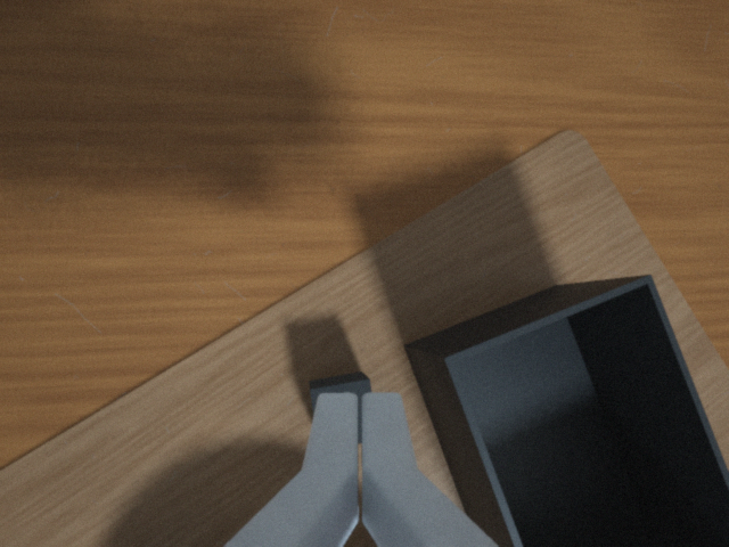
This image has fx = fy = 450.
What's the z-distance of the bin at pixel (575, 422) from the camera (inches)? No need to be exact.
8 inches
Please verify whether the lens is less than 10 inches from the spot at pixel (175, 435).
yes
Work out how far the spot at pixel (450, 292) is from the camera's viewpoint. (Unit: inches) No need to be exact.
8 inches
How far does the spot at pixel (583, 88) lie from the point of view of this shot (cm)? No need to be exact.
23 centimeters
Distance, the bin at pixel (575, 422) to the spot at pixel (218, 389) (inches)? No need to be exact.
6 inches
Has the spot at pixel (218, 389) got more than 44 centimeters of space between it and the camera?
no
